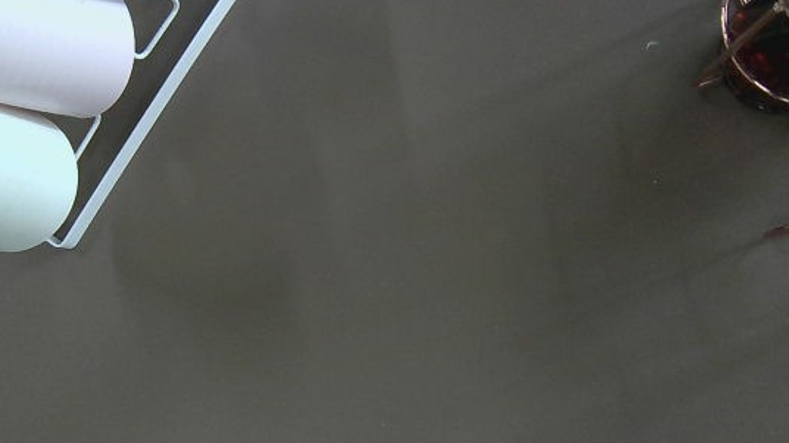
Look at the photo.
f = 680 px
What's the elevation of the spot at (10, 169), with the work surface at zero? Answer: Measured up from the work surface, the spot at (10, 169) is at 12.1 cm.
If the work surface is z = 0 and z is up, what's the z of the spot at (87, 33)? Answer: The spot at (87, 33) is 11.0 cm above the work surface.
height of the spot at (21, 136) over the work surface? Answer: Measured up from the work surface, the spot at (21, 136) is at 11.3 cm.
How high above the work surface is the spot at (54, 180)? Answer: Measured up from the work surface, the spot at (54, 180) is at 9.6 cm.
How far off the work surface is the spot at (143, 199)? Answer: The spot at (143, 199) is 0.0 cm above the work surface.
